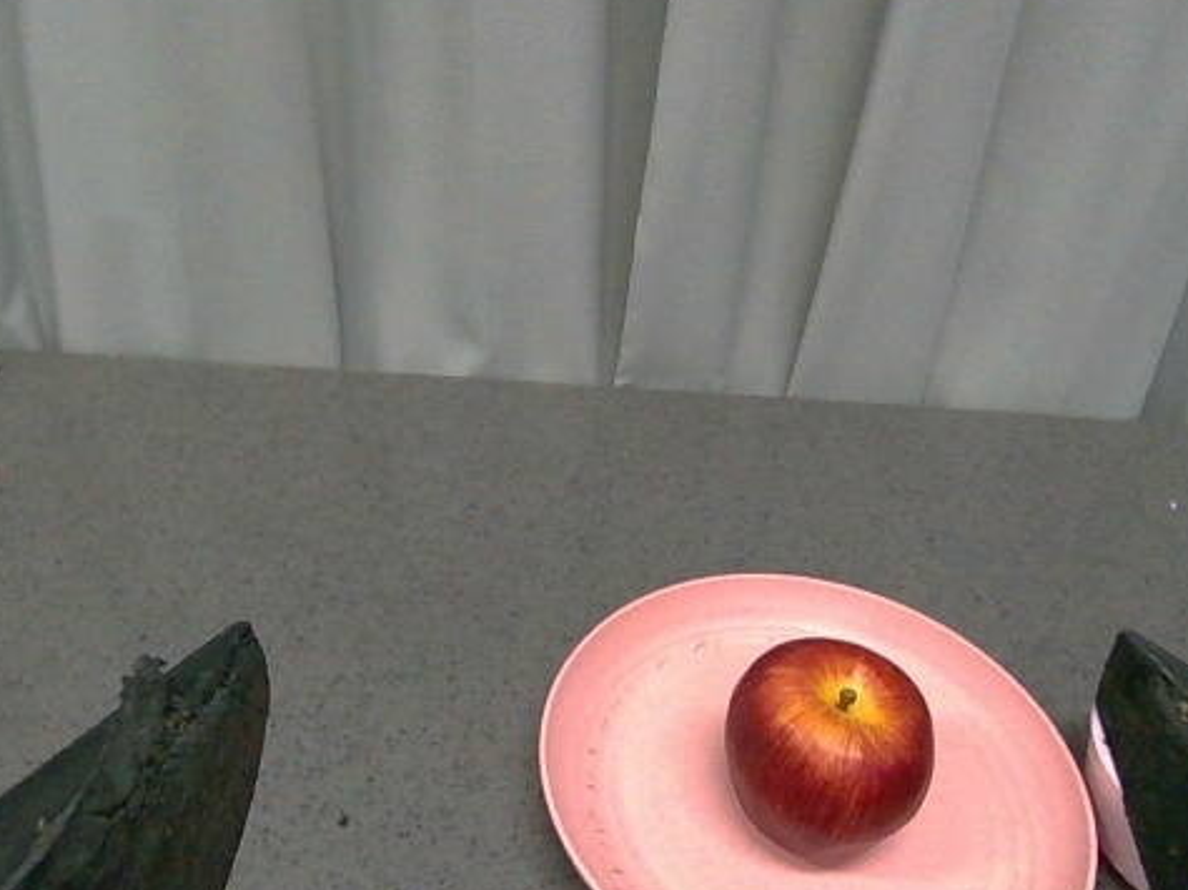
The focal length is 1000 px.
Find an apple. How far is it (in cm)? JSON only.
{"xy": [825, 728], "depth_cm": 36.8}
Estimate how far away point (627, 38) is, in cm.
61.5
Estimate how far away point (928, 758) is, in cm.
37.7
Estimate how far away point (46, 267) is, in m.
0.71
